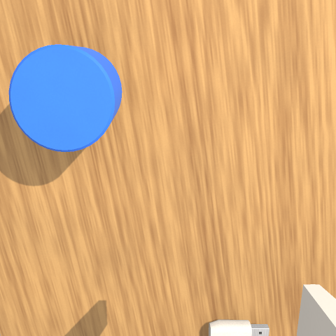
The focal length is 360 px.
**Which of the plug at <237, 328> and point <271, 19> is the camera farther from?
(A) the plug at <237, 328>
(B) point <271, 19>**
(A) the plug at <237, 328>

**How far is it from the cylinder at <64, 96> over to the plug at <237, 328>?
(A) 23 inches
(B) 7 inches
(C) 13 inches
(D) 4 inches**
(B) 7 inches

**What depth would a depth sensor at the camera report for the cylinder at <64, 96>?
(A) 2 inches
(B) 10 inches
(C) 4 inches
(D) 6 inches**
(D) 6 inches

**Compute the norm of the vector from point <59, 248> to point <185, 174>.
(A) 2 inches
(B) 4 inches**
(B) 4 inches

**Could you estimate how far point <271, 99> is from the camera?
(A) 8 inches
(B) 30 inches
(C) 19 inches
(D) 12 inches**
(A) 8 inches

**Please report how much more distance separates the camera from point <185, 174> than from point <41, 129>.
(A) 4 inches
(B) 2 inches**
(B) 2 inches

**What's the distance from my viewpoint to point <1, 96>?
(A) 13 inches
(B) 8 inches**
(B) 8 inches

